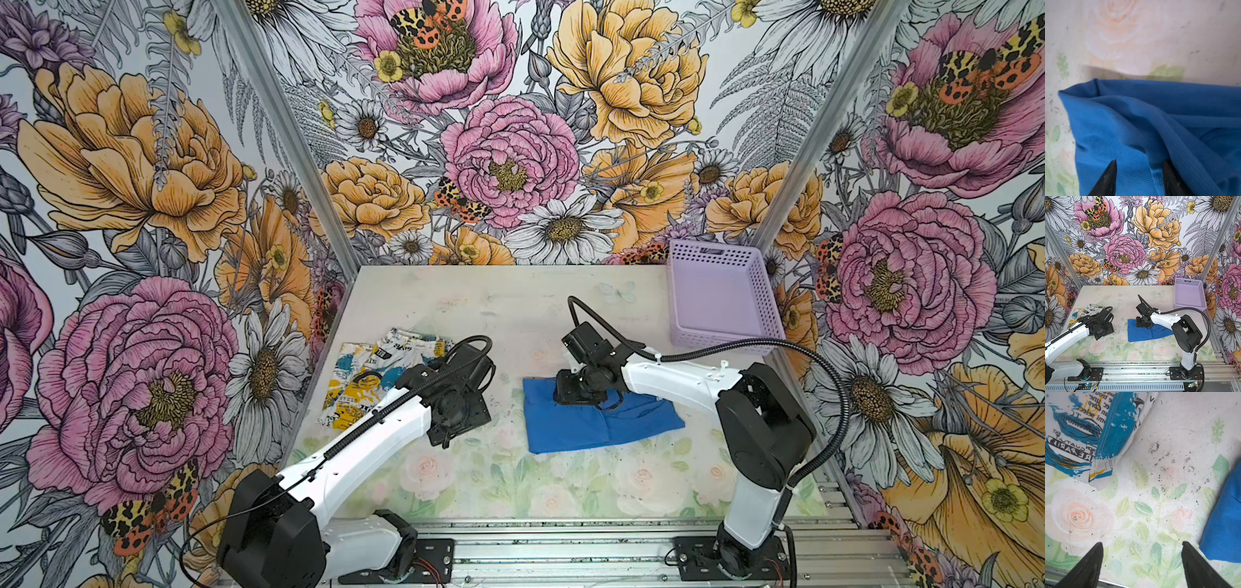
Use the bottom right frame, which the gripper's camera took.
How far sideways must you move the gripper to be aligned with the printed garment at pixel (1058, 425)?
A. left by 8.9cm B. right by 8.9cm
A.
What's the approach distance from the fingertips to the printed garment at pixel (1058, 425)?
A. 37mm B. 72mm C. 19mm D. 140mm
B.
